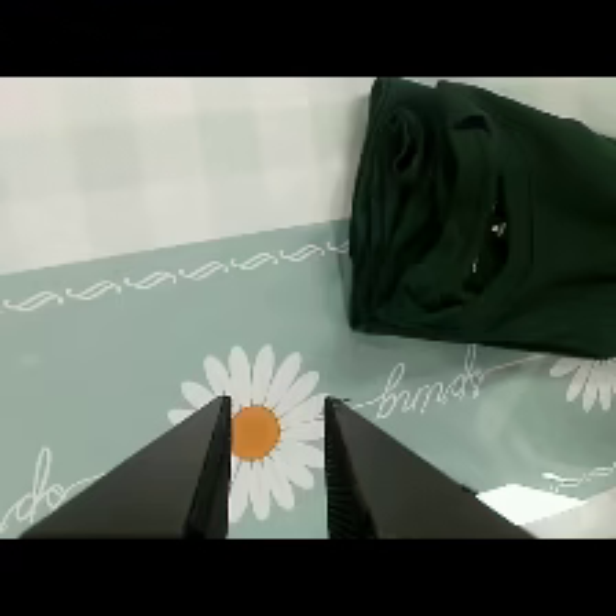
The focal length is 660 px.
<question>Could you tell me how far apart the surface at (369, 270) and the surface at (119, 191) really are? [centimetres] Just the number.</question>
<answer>17.2</answer>
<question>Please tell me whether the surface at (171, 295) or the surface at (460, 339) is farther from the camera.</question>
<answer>surface at (460, 339)</answer>
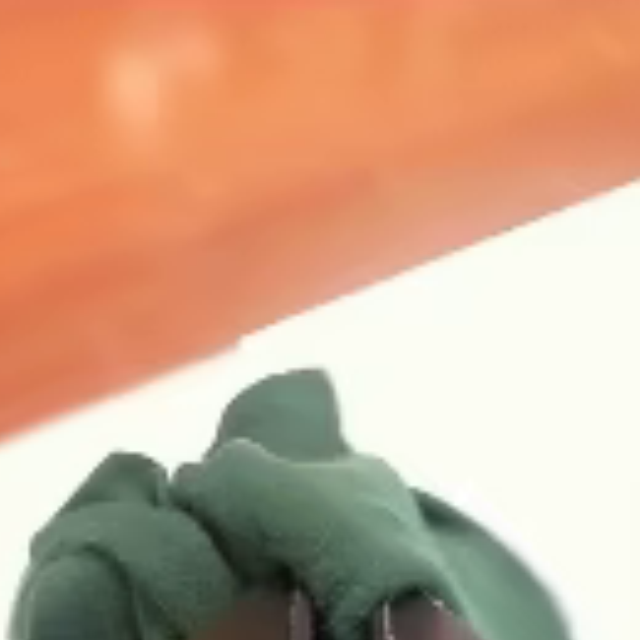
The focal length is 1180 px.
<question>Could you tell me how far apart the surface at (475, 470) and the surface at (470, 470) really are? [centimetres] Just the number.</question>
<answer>0.3</answer>
